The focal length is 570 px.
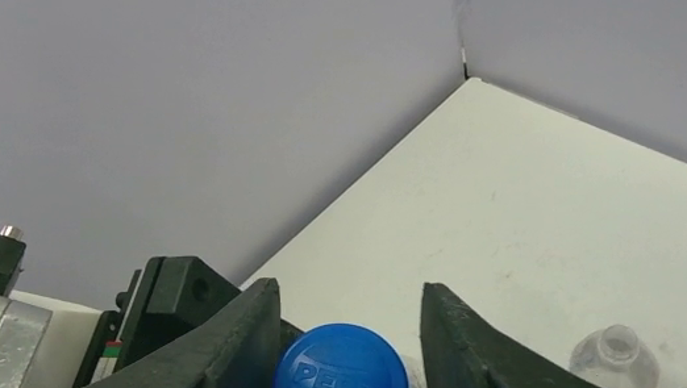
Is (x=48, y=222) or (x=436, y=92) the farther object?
(x=436, y=92)

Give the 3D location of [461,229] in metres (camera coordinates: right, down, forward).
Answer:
(0.163, 0.049, 0.783)

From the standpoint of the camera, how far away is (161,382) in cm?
7.9

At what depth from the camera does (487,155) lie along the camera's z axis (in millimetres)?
856

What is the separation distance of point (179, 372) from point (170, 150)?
0.607m

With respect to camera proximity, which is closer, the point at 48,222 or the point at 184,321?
the point at 184,321

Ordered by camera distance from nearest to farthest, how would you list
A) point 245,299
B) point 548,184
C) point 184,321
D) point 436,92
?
point 245,299
point 184,321
point 548,184
point 436,92

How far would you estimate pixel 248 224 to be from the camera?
0.793 m

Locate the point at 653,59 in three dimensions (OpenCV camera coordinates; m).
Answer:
(0.382, -0.165, 0.695)

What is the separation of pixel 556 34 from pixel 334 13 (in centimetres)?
30.7

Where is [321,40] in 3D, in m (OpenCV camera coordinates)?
(-0.027, -0.196, 0.740)

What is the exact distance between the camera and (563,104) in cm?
86.5

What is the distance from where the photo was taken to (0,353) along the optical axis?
128 millimetres

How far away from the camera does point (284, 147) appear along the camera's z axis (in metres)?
0.776

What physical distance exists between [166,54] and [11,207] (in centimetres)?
21.6

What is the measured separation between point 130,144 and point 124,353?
0.490m

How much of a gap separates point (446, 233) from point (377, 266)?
0.106 metres

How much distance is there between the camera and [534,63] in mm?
852

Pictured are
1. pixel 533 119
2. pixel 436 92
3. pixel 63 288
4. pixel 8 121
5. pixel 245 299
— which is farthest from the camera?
pixel 436 92

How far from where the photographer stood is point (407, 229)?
0.807 metres

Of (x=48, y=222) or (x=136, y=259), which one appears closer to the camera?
(x=48, y=222)

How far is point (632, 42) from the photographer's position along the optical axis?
70.3cm

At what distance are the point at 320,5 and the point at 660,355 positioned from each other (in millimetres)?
564
